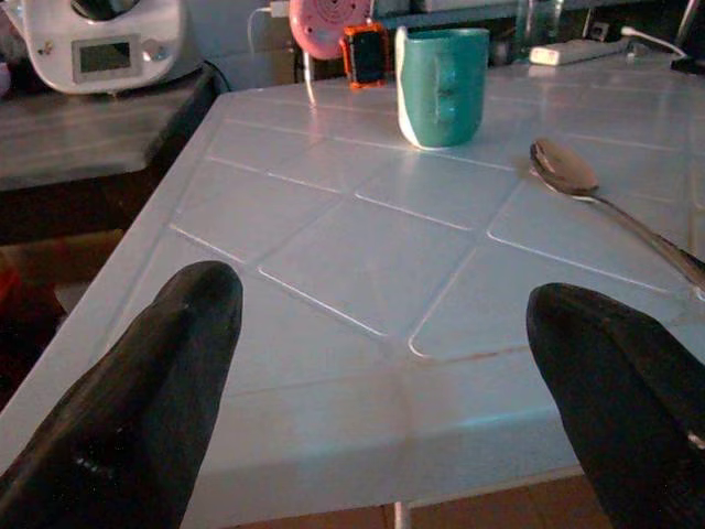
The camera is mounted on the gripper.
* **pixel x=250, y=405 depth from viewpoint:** 17.2 cm.
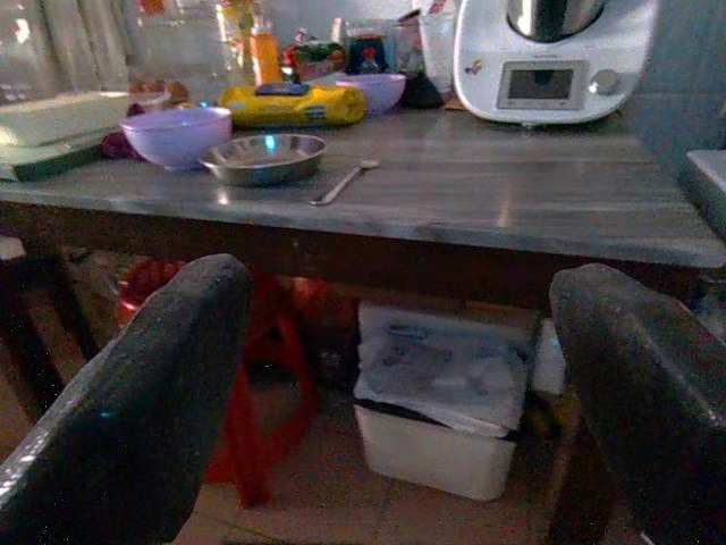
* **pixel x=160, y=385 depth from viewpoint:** 6.2 cm.
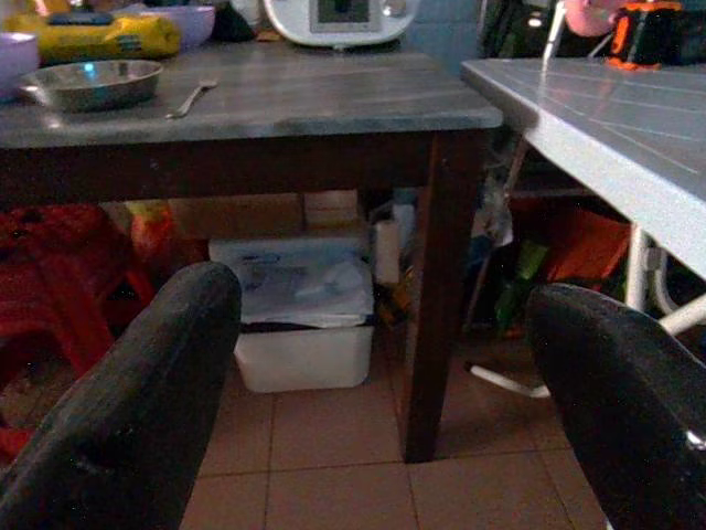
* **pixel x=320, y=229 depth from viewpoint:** 107.4 cm.
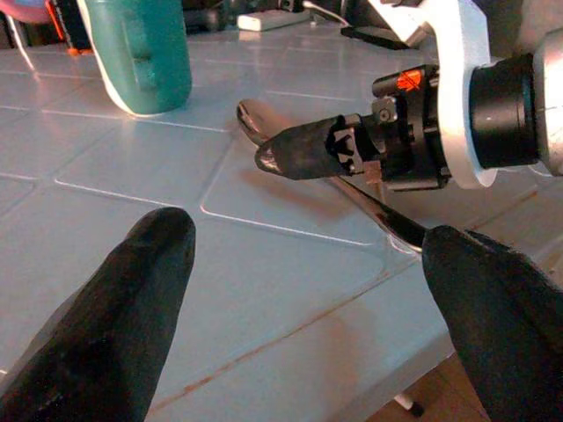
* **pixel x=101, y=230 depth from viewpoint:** 18.9 cm.
